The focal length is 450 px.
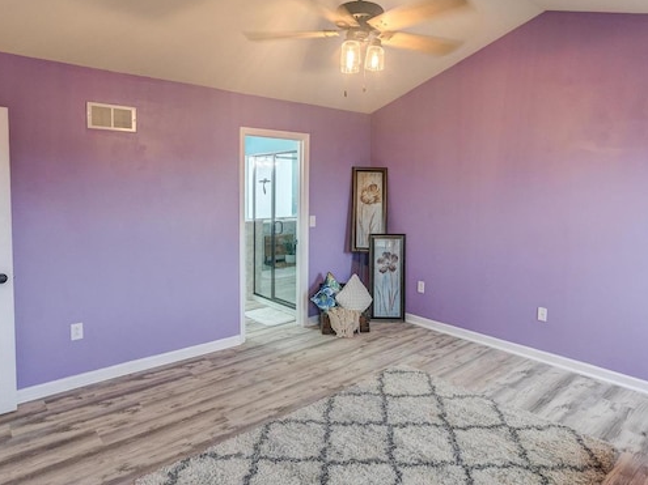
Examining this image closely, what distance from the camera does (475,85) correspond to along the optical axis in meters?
4.17

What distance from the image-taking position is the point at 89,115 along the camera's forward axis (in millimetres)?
3294

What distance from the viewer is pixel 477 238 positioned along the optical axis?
4297mm

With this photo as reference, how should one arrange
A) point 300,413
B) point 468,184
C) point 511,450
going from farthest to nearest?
1. point 468,184
2. point 300,413
3. point 511,450

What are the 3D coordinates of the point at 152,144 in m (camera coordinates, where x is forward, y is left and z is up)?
(3.62, 1.35, 0.77)

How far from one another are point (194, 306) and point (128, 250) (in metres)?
0.75

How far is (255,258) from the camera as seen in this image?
6.16m

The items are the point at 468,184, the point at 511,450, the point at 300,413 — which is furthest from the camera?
the point at 468,184

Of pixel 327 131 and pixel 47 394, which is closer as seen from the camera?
pixel 47 394

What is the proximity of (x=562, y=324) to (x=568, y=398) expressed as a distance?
746 mm

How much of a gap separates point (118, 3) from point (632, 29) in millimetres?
3452

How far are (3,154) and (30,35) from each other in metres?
0.74

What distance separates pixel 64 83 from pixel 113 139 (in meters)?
0.46

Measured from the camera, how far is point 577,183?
3556mm

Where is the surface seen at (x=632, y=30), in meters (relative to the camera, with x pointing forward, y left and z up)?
(3.20, -2.22, 1.52)

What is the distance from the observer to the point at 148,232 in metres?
3.67

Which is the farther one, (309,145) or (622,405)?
(309,145)

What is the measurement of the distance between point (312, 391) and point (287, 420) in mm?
469

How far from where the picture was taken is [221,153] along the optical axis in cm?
403

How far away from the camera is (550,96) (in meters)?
3.68

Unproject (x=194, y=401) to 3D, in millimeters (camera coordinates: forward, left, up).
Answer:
(3122, 888, -1098)

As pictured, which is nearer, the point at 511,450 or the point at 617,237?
the point at 511,450

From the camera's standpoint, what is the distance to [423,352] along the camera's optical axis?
13.3ft
